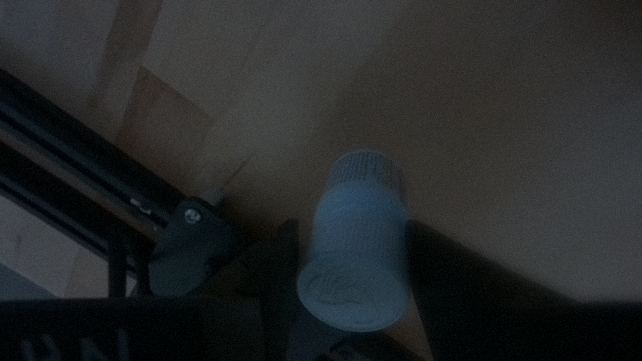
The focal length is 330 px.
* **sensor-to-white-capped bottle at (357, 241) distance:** 90 millimeters.
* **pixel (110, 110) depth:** 188 millimeters.
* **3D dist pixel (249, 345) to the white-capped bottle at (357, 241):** 41 millimeters.
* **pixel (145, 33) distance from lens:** 162 millimeters.
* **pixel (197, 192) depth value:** 204 millimeters.
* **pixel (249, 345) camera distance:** 59 millimeters.
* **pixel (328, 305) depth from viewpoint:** 93 millimeters.
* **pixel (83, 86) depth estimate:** 184 millimeters.
